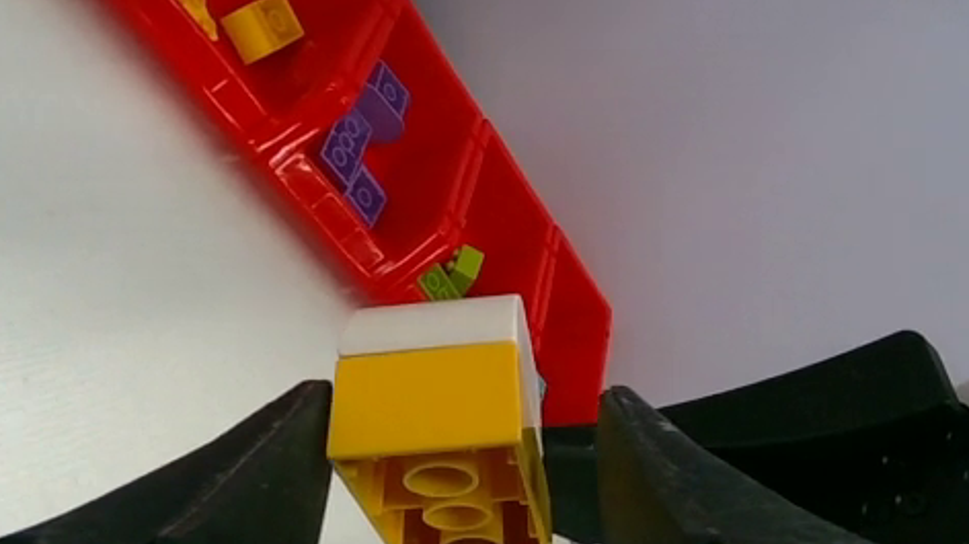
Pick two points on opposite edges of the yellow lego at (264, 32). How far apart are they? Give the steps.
Real size ~ 3.2 cm
Endpoints: (250, 3), (274, 51)
Size in pixels = sqrt((274 - 250)**2 + (51 - 3)**2) = 54 px
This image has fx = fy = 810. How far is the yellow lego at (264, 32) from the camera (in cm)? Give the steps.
Distance from the camera = focal length * real size / size in pixels = 810 * 3.2 / 54 = 48.0 cm
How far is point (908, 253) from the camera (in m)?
0.646
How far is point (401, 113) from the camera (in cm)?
58.9
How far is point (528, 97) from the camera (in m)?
0.757
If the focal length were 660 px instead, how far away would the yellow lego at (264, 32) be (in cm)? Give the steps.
Distance from the camera = focal length * real size / size in pixels = 660 * 3.2 / 54 = 39.1 cm
